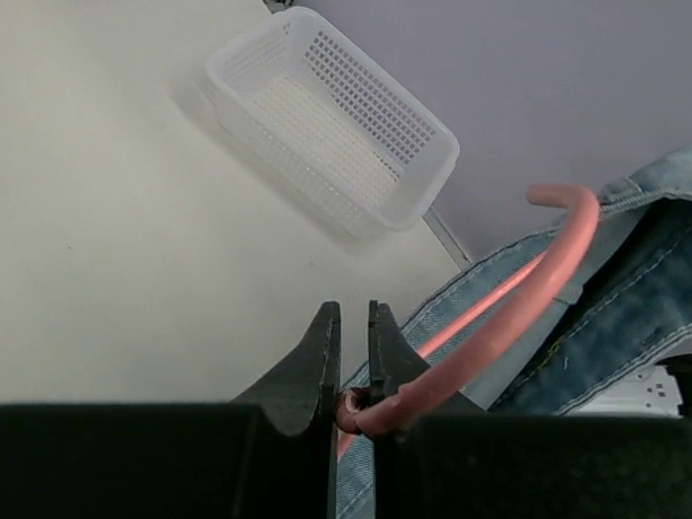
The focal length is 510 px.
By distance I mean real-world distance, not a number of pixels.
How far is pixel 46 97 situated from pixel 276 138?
0.953ft

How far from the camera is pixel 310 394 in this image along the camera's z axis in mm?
84

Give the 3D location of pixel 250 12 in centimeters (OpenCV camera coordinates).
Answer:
(-16.9, -43.7, 90.0)

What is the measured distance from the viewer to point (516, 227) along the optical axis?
841 millimetres

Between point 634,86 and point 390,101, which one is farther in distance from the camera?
point 390,101

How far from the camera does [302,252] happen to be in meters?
0.717

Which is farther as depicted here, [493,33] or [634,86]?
[493,33]

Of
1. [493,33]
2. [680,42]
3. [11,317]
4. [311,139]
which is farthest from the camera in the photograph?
[311,139]

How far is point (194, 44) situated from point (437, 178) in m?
0.436

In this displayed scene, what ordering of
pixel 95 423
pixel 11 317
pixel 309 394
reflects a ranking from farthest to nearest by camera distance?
pixel 11 317 → pixel 309 394 → pixel 95 423

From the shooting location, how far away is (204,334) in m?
0.601

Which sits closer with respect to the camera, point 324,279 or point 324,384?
point 324,384

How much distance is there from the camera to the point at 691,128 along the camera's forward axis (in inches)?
24.01

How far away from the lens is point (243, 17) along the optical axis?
2.904 feet

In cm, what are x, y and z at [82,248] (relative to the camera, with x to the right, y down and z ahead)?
(-29.6, -1.2, 58.2)

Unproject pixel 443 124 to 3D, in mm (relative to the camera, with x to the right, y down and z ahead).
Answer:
(159, -221, 826)

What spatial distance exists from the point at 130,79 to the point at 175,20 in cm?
15.9

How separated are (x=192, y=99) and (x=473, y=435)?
79.0 cm

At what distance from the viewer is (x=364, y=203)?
67.2cm

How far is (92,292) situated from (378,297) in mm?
370

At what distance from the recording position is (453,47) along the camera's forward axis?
2.601 ft

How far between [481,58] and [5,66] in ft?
2.116

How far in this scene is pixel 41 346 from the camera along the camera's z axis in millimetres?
520
